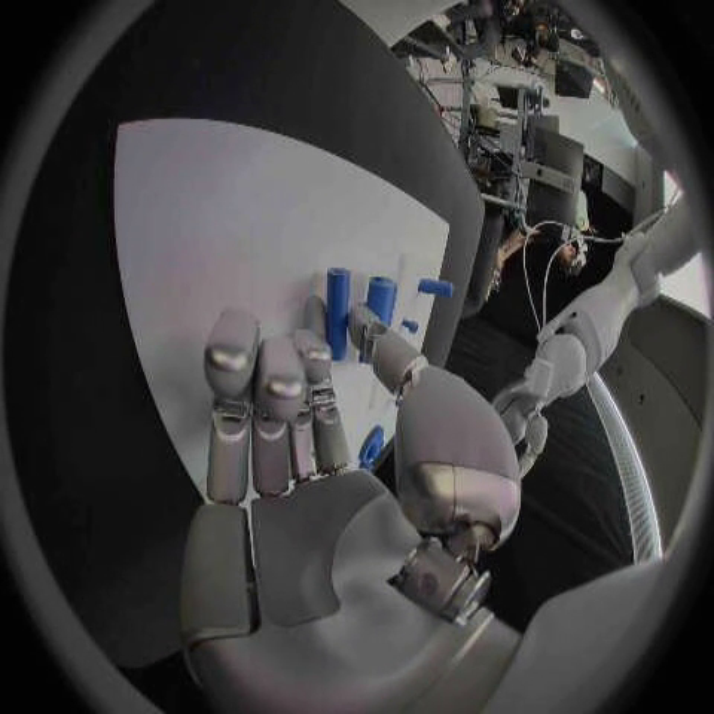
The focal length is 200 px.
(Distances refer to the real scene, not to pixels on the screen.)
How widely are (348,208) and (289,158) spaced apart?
5.3cm

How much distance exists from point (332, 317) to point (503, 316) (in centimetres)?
339.2

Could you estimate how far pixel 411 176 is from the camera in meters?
0.171

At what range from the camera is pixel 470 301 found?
1.237 meters

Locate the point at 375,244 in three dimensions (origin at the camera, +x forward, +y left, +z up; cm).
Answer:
(16.1, -2.0, 7.6)

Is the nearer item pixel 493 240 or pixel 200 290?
pixel 200 290

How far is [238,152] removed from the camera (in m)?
0.065

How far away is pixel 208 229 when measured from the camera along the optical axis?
7.1 cm

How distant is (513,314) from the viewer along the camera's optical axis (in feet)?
7.983

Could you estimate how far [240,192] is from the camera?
7.5cm

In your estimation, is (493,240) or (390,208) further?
(493,240)

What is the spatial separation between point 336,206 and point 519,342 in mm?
3477

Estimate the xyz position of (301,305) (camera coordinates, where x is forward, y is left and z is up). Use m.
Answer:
(0.128, 0.033, 0.027)

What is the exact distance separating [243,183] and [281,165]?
23mm

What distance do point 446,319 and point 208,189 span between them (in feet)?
1.757

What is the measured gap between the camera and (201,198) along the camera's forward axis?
0.063 meters

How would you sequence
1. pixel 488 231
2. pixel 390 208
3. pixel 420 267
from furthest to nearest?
pixel 488 231, pixel 420 267, pixel 390 208

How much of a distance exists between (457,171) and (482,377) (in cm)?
179.9

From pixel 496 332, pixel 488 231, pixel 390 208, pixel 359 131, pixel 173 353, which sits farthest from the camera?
pixel 496 332

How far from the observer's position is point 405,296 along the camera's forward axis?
0.236 meters

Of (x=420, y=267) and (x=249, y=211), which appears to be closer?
(x=249, y=211)

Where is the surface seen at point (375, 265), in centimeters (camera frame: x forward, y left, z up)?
(17.2, -2.1, 6.5)

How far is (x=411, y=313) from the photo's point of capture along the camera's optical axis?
269 mm
